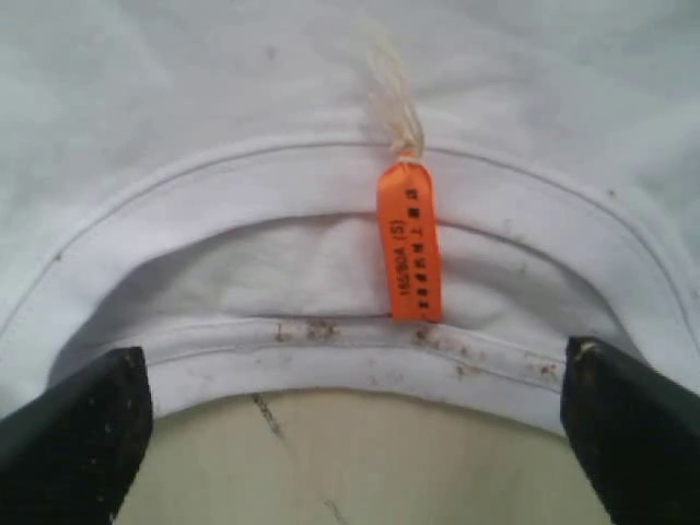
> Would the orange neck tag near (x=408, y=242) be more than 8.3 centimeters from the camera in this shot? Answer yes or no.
yes
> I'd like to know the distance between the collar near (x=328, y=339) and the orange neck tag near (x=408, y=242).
4.1 centimeters
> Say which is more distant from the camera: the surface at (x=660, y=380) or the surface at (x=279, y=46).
the surface at (x=279, y=46)
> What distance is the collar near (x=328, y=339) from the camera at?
15.6 centimeters
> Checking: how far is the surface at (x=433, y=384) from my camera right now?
16.2 centimeters
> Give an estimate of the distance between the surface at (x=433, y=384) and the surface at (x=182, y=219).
8.7 centimeters
